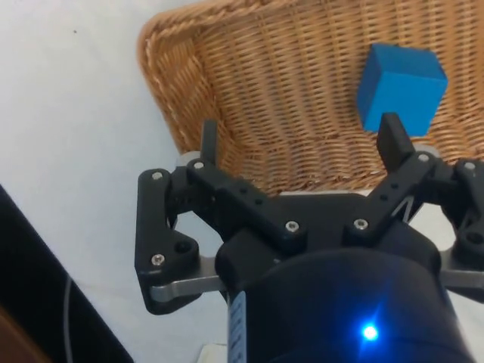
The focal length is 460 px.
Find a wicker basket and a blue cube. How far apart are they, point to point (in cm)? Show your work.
Wicker basket: pixel (250, 76), depth: about 39.5 cm
Blue cube: pixel (399, 88), depth: about 33.7 cm
Difference across the image: about 11.0 cm
Depth difference = 39.5 - 33.7 = 5.8 cm
Distance = sqrt(difference across the image^2 + depth difference^2) = sqrt(11.0^2 + 5.8^2) = 12.4 cm
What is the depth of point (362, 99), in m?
0.38
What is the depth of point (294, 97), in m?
0.41
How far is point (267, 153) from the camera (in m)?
0.45
